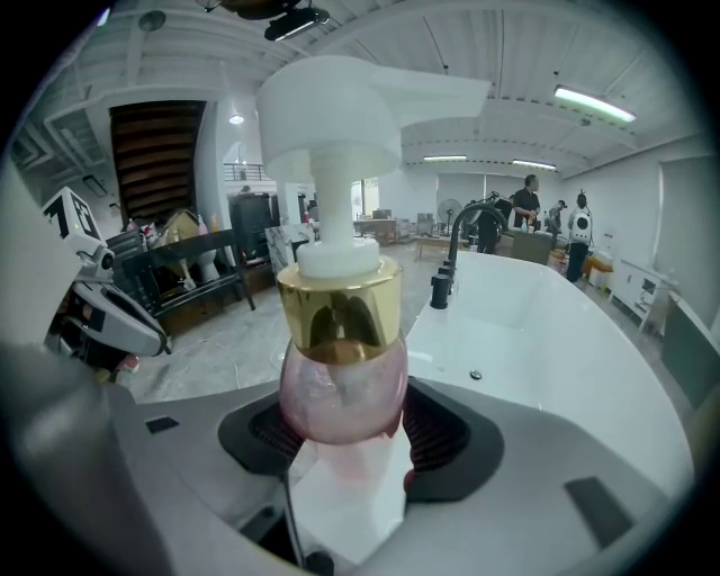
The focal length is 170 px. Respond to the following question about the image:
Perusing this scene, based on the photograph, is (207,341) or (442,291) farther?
(207,341)

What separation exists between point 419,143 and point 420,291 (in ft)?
15.129

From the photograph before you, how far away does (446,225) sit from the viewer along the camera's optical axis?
5294mm

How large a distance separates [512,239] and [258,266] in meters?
3.443

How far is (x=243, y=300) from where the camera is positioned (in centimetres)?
195.7

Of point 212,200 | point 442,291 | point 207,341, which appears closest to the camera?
point 442,291

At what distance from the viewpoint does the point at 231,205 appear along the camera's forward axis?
1822 mm

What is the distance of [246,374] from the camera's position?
952mm

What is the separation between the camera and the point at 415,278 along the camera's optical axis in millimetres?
2442

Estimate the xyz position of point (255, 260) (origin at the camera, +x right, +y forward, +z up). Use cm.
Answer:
(-148.0, 220.9, 47.4)

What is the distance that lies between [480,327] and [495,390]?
0.508 meters

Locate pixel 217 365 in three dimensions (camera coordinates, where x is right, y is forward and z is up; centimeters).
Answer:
(-105.3, 99.8, -53.8)

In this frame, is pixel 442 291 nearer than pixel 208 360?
Yes

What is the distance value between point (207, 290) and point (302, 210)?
1935 mm

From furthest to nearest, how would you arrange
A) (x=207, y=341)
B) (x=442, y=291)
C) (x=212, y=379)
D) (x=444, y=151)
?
(x=444, y=151)
(x=207, y=341)
(x=212, y=379)
(x=442, y=291)

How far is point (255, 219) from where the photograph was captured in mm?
2103

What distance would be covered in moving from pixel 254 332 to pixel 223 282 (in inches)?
26.90

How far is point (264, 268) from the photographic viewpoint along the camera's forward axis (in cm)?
225.6

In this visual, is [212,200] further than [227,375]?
Yes

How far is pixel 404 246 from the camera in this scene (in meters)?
4.784

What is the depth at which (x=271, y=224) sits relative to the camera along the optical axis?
234.4 cm

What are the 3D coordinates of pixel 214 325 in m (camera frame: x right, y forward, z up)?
(-1.519, 1.456, -0.342)

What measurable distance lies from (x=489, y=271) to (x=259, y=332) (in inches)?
75.18
